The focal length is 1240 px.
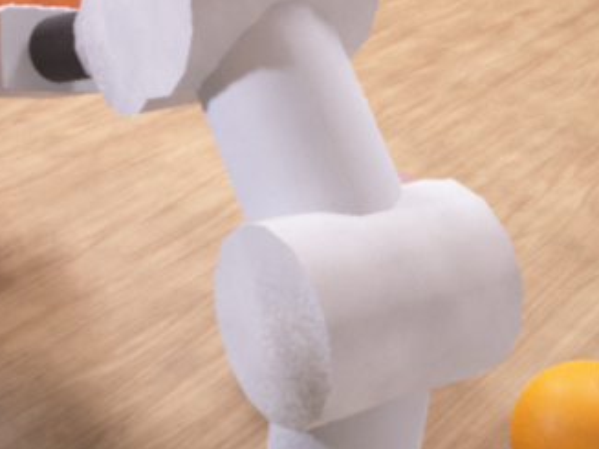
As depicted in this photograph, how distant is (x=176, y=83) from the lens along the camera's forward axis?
1.685 ft

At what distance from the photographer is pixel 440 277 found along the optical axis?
19.10 inches

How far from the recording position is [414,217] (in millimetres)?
495

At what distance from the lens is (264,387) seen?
19.83 inches

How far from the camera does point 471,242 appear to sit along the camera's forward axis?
496 millimetres

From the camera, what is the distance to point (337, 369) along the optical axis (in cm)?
46.1

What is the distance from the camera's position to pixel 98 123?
40.88 inches
